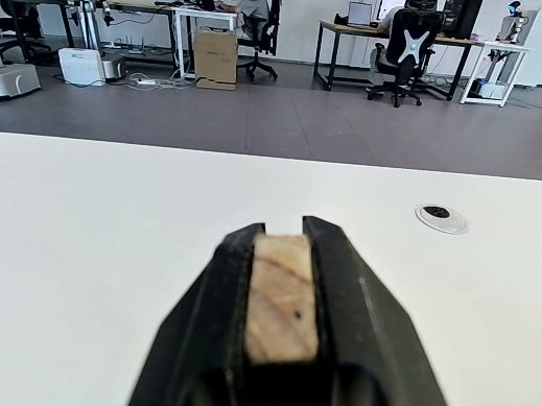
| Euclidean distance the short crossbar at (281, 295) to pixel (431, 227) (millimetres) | 372 |
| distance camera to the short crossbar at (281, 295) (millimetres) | 65 |
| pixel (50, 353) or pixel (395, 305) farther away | pixel (50, 353) |
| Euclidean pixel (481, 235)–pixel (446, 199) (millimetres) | 77 |
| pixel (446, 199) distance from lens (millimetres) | 442 |
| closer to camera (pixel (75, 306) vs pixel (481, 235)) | pixel (75, 306) |
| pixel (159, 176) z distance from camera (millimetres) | 414 |
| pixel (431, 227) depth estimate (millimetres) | 383 |
